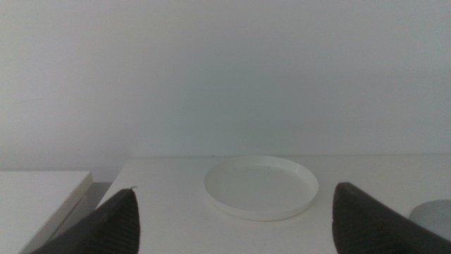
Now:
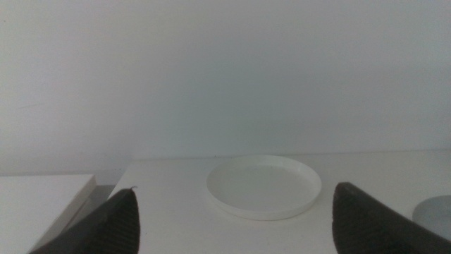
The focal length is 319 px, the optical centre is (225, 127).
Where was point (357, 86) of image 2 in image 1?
[356, 88]
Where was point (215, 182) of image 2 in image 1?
[213, 181]
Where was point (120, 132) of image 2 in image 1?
[118, 129]
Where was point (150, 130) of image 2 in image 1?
[148, 128]
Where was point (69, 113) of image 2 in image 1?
[67, 110]
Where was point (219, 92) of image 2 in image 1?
[218, 92]
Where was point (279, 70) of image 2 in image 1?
[279, 70]
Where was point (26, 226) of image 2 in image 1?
[21, 222]
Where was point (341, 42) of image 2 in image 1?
[341, 44]
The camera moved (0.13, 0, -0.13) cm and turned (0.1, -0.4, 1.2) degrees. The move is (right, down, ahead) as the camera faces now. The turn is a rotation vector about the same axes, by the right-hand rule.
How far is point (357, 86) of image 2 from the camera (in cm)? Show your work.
In image 1: (356, 88)
Lens distortion: small
Corrected for the turn = (356, 88) rotated by (-0.1, 0.4, -1.2) degrees = (358, 86)
Shift in x = 358 - 357 = 1 px, too small to triangulate
Depth by eye ≈ 60.9 cm
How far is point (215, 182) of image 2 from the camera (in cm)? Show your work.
In image 1: (213, 181)
Lens distortion: small
Corrected for the turn = (213, 181) rotated by (-0.1, 0.4, -1.2) degrees = (216, 182)
Shift in x = 216 - 215 = 1 px, too small to triangulate
Depth by eye ≈ 54.9 cm
